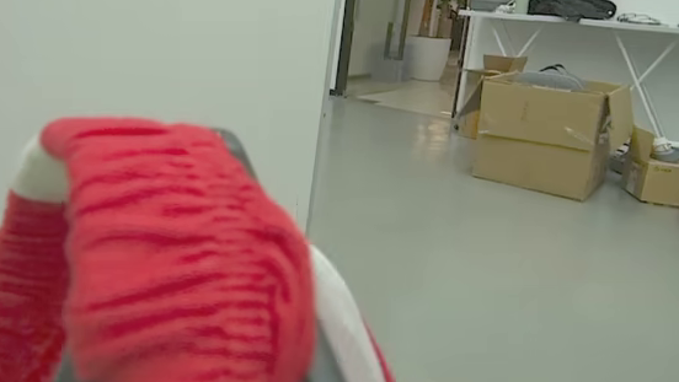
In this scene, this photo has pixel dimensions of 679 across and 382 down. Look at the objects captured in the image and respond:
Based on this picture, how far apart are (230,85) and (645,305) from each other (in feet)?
4.836

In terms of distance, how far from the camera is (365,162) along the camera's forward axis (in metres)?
2.841

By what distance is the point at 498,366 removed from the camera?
4.814 feet

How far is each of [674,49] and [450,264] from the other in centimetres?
204.6

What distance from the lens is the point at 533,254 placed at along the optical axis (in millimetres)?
2095

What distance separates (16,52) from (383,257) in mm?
1455

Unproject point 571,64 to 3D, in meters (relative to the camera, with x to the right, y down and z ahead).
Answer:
(1.187, -0.676, 3.483)

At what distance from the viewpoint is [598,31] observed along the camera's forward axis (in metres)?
3.384

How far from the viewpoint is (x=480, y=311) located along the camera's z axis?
1.679 m

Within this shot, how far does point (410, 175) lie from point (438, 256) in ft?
2.699

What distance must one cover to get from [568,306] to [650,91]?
1.962 m

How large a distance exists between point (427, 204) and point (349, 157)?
590 mm

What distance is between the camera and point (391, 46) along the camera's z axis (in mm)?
4833

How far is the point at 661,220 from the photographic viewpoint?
2.639 meters

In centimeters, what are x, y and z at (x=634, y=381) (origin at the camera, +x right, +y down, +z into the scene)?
(61.0, 40.0, 151.9)

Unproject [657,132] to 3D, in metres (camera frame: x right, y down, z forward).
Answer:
(1.512, -0.305, 3.364)

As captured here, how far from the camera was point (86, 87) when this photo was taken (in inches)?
25.26

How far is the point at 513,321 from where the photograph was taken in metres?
1.662
